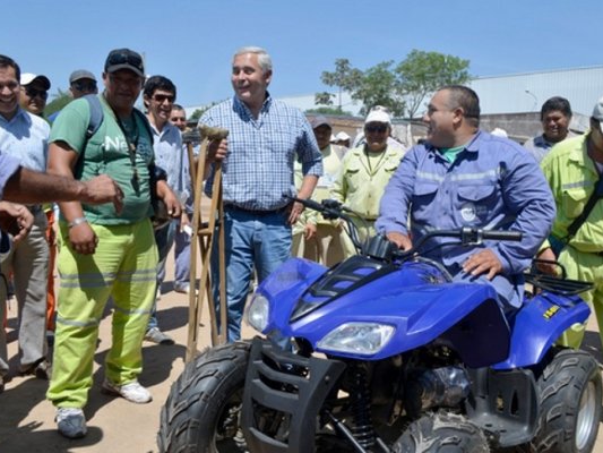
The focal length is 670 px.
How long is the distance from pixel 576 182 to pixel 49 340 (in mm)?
4172

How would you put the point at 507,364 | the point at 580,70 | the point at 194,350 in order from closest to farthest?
the point at 507,364
the point at 194,350
the point at 580,70

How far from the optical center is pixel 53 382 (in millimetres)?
3947

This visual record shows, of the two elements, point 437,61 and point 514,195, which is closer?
point 514,195

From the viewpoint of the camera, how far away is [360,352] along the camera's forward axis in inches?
101

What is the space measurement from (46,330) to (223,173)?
198 cm

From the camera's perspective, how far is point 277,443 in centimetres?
265

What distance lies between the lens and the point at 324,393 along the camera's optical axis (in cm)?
259

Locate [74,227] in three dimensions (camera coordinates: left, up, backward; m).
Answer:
(1.24, 0.00, -3.67)

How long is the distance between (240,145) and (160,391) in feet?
5.94

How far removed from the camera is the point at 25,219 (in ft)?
13.3

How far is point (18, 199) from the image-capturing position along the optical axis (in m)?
2.48

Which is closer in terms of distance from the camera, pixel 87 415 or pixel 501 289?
pixel 501 289

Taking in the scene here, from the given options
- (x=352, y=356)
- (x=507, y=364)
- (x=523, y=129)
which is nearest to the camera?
(x=352, y=356)

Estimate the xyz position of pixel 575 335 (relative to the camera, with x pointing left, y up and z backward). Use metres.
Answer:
(-1.84, -0.73, -4.55)

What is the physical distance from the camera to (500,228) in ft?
12.1

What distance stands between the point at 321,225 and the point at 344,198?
653mm

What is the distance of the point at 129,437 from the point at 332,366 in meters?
1.85

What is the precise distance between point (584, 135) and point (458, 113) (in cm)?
141

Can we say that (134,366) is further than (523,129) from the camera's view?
No

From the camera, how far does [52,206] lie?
551cm

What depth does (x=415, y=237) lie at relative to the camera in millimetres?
3843

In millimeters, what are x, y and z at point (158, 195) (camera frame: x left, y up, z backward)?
(912, 199, -4295)
